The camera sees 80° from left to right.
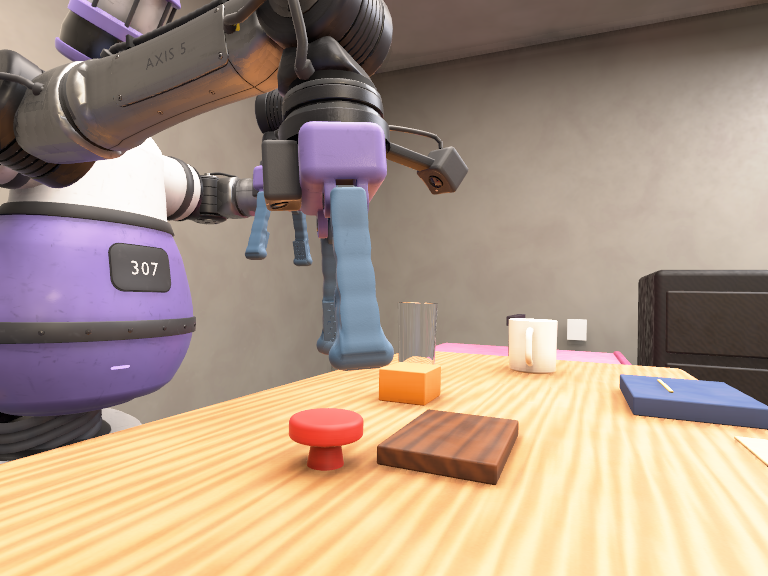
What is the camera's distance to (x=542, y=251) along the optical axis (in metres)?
3.235

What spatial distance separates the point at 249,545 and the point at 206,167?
2.598m

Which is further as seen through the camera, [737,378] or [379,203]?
[379,203]

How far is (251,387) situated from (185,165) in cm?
220.5

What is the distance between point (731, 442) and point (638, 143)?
10.258ft

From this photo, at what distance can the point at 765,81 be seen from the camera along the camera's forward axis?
2.771m

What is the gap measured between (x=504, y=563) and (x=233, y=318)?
270.4 centimetres

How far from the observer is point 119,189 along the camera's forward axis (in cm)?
76.5

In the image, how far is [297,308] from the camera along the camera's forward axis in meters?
3.378

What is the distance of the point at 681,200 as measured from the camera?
292.0cm

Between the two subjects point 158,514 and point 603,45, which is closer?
point 158,514

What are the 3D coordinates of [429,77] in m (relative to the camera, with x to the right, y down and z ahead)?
(0.358, -1.655, 3.602)

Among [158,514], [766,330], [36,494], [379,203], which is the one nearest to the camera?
[158,514]

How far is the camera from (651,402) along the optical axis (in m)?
0.516

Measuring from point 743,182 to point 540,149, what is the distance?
122.5 centimetres

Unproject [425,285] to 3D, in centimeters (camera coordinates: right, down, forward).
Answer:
(32.3, -1.9, 356.1)

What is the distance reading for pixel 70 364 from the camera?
2.236 ft

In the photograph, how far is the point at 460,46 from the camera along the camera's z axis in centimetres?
334.6

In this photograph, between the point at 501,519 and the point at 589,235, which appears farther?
the point at 589,235

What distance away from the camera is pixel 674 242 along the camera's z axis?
292.7 centimetres

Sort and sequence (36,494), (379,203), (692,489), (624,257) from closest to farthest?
(36,494)
(692,489)
(624,257)
(379,203)

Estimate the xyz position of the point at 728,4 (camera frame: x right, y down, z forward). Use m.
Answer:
(2.109, -1.736, 2.805)

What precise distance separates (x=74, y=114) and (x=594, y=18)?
347.8 cm
